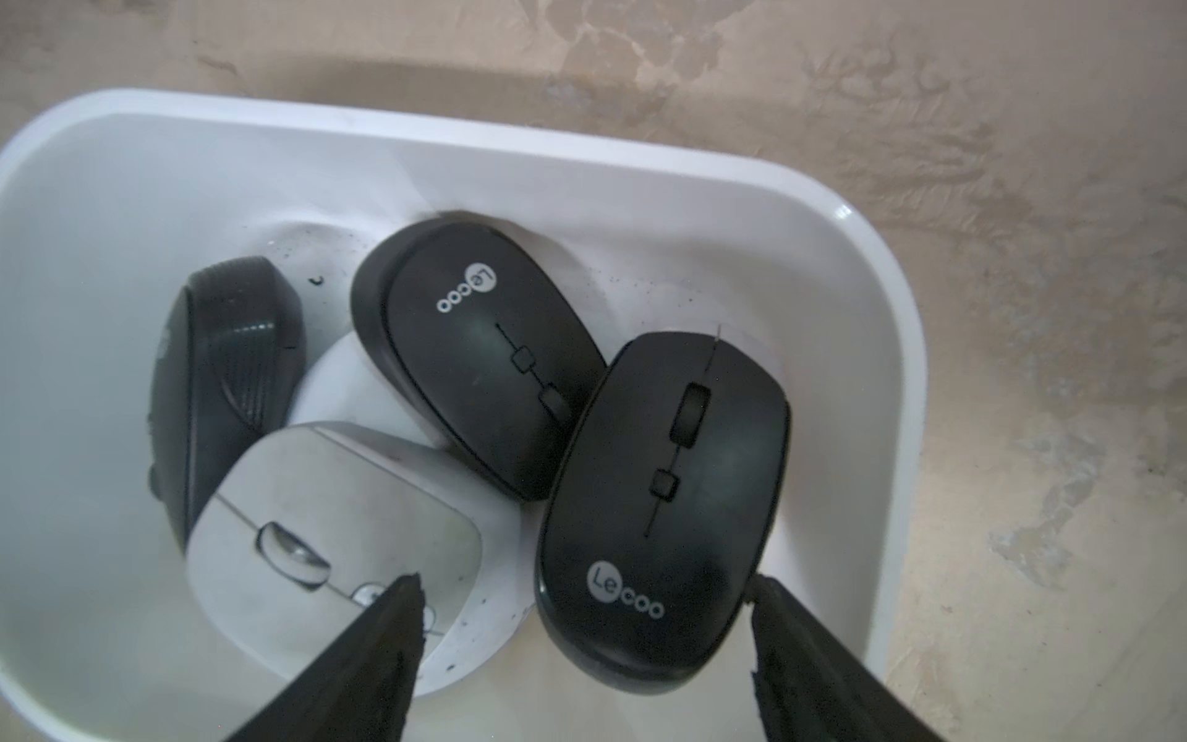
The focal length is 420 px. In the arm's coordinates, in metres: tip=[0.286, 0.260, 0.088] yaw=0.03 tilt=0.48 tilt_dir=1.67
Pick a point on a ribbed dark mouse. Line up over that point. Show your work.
Ribbed dark mouse: at (225, 360)
Where the gripper would land: (591, 581)
Gap right in the image ≈ -0.114 m
Gap up in the image ≈ 0.052 m
Image right, in the arm's axes = (cos(yaw), sin(yaw)) = (cos(0.03), sin(0.03)) = (1.000, 0.030)
Image up, in the arm's axes = (-sin(yaw), cos(yaw)) = (-0.030, 1.000)
Move = gap right × image right + gap up × image up = -0.114 × (1.000, 0.030) + 0.052 × (-0.030, 1.000) = (-0.116, 0.049) m
Target = tip + move = (0.286, 0.260) + (-0.116, 0.049) = (0.170, 0.309) m
Distance to move = √((-0.116)² + 0.049²) = 0.126 m
Lined up already (within 0.02 m)? 0.126 ≥ 0.02, so no
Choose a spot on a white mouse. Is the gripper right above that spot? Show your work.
White mouse: at (322, 527)
Where the gripper would land: (591, 581)
Gap right in the image ≈ -0.075 m
Gap up in the image ≈ 0.009 m
Image right, in the arm's axes = (cos(yaw), sin(yaw)) = (cos(0.03), sin(0.03)) = (1.000, 0.030)
Image up, in the arm's axes = (-sin(yaw), cos(yaw)) = (-0.030, 1.000)
Move = gap right × image right + gap up × image up = -0.075 × (1.000, 0.030) + 0.009 × (-0.030, 1.000) = (-0.075, 0.007) m
Target = tip + move = (0.286, 0.260) + (-0.075, 0.007) = (0.211, 0.267) m
Distance to move = √((-0.075)² + 0.007²) = 0.075 m
Lined up (within 0.02 m)? 0.075 ≥ 0.02, so no
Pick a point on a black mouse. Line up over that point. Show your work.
Black mouse: at (667, 508)
Where the gripper would land: (591, 581)
Gap right in the image ≈ 0.021 m
Gap up in the image ≈ 0.016 m
Image right, in the arm's axes = (cos(yaw), sin(yaw)) = (cos(0.03), sin(0.03)) = (1.000, 0.030)
Image up, in the arm's axes = (-sin(yaw), cos(yaw)) = (-0.030, 1.000)
Move = gap right × image right + gap up × image up = 0.021 × (1.000, 0.030) + 0.016 × (-0.030, 1.000) = (0.021, 0.017) m
Target = tip + move = (0.286, 0.260) + (0.021, 0.017) = (0.307, 0.277) m
Distance to move = √(0.021² + 0.017²) = 0.027 m
Lined up already (within 0.02 m)? 0.027 ≥ 0.02, so no
